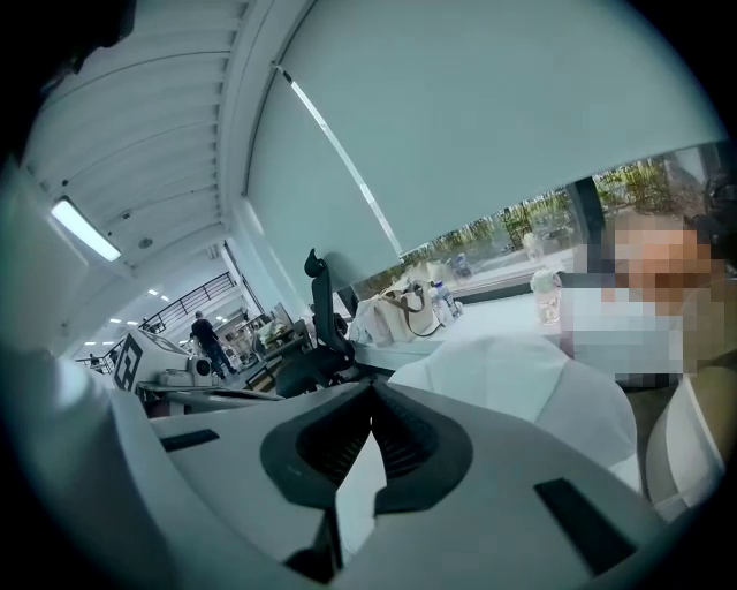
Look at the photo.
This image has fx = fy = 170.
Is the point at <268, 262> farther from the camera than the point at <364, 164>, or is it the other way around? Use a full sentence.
Of the point at <268, 262> and the point at <364, 164>, the camera is farther from the point at <268, 262>.
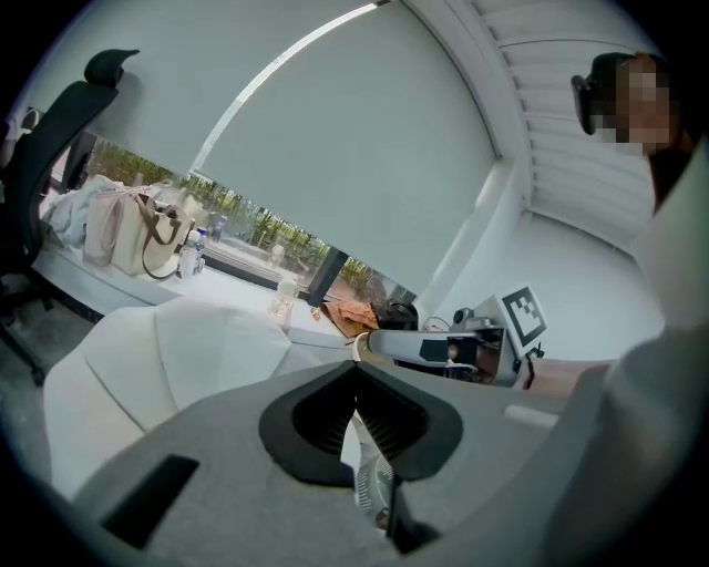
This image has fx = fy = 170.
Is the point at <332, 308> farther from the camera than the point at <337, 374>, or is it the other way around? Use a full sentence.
Of the point at <332, 308> and the point at <337, 374>, the camera is farther from the point at <332, 308>.
